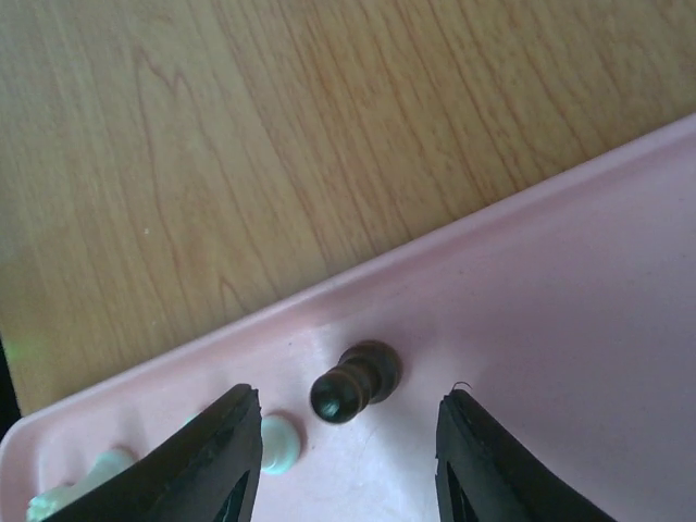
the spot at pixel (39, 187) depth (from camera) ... 16.8 cm
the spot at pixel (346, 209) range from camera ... 11.6 cm
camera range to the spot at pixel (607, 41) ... 9.0 cm
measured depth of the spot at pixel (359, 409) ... 8.8 cm
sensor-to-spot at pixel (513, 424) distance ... 9.7 cm
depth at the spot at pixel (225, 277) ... 13.3 cm
